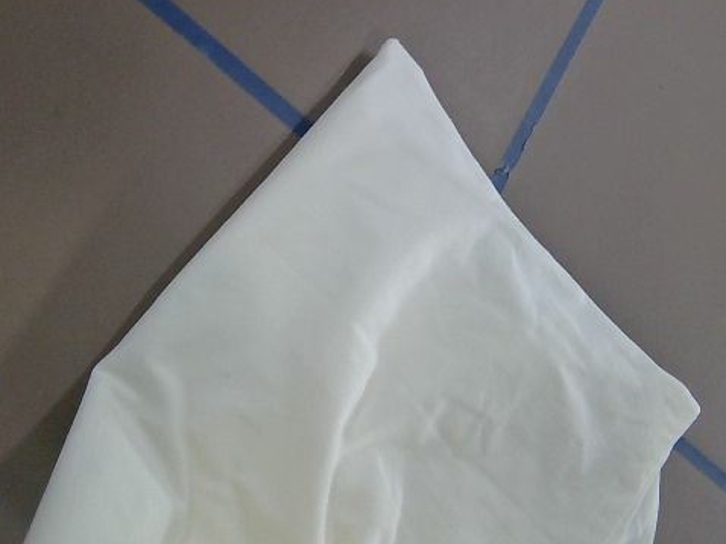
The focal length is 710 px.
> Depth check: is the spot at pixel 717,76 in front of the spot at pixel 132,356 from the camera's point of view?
no
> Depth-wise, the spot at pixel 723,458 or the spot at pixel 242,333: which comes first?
the spot at pixel 242,333
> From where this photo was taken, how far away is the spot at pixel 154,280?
31 centimeters
